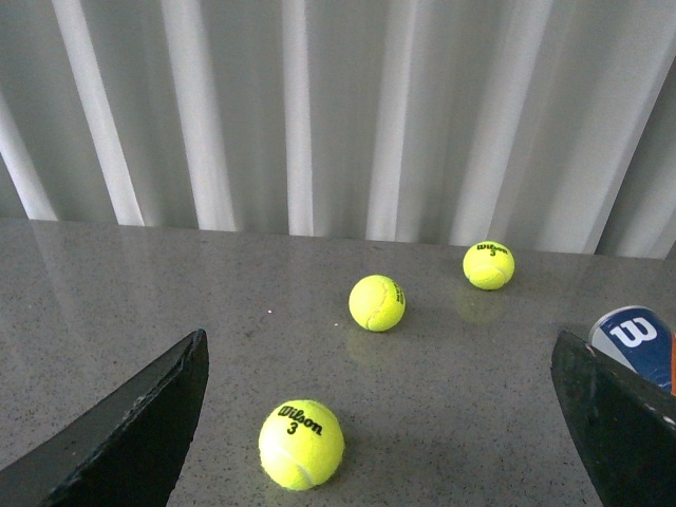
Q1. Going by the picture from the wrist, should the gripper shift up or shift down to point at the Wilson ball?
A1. Down.

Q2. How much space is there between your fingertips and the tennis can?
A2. 14.2 inches.

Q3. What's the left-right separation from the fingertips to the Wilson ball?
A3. Left by 1.4 inches.

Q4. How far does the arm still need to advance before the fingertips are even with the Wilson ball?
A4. 4.9 inches.

